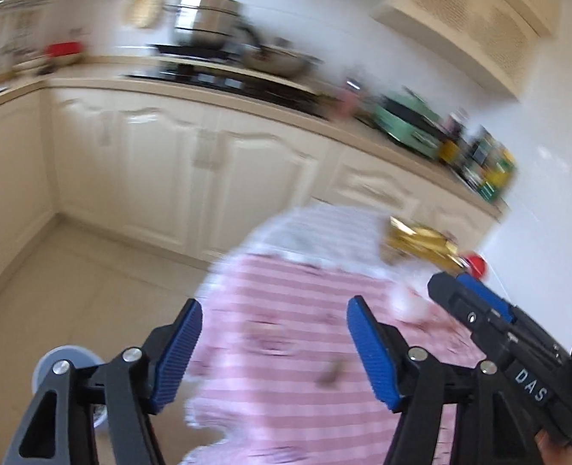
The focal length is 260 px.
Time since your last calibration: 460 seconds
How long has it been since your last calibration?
It has been 460 seconds since my last calibration.
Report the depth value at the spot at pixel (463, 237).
About 961 mm.
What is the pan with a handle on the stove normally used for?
Cooking food
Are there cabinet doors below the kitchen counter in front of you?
Yes, there are cream-coloured cabinet doors below the counter.
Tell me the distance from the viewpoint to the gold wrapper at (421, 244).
Looks like 379 mm.
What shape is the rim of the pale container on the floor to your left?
Round
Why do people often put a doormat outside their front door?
People use a doormat to wipe dirt off their shoes before going inside.
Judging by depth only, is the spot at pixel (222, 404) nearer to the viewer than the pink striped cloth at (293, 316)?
Yes.
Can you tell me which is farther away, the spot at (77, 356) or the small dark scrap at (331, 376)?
the spot at (77, 356)
